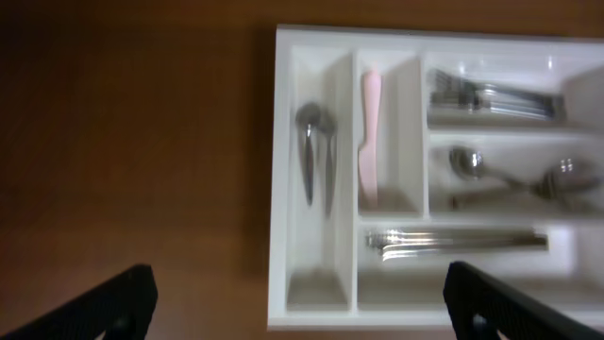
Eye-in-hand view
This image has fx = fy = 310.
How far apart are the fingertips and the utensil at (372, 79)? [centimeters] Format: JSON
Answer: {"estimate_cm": 35.7}
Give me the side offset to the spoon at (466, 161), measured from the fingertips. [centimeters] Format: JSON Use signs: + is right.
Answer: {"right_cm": 20.8}
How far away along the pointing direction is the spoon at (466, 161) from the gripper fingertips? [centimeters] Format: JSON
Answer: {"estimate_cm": 28.3}
